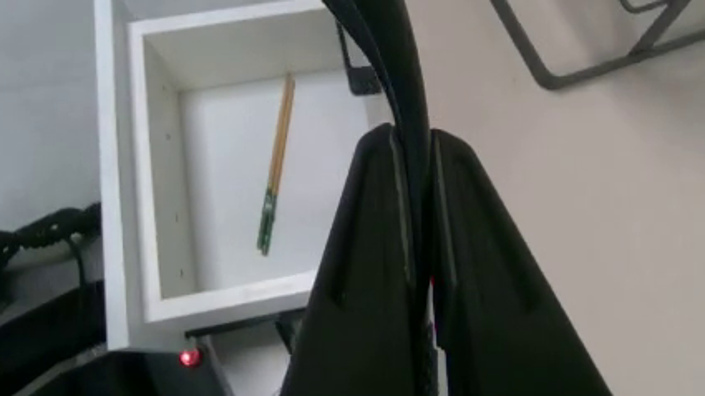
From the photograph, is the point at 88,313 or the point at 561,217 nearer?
the point at 561,217

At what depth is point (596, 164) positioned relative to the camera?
10.53 inches

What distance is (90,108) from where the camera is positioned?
3.782 ft

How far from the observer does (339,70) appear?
74.1 centimetres

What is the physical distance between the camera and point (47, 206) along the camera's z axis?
1.112 m

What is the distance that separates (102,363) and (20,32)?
32.25 inches

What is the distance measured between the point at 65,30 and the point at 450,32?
3.863ft

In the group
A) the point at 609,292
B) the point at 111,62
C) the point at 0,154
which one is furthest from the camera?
the point at 0,154

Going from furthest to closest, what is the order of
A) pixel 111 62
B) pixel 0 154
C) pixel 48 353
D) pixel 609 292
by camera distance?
1. pixel 0 154
2. pixel 48 353
3. pixel 111 62
4. pixel 609 292

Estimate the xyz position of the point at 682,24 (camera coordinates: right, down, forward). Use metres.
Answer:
(0.183, -0.097, 0.288)

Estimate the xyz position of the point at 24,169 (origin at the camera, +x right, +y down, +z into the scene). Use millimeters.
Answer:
(-674, -60, 1132)

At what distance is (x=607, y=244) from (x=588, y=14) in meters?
0.126

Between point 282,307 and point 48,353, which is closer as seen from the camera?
point 282,307

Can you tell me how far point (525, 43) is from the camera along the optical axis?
10.84 inches

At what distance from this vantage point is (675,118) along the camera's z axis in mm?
278

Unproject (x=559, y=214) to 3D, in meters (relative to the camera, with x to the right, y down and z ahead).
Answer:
(0.100, 0.008, 0.259)

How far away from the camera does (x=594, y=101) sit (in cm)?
27.7

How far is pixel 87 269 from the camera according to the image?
86.4cm

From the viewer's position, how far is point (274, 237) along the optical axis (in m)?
0.678

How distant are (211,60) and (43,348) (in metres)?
0.491

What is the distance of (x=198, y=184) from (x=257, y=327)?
230 mm

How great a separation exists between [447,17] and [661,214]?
5.85 inches

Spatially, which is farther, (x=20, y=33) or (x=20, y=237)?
(x=20, y=33)
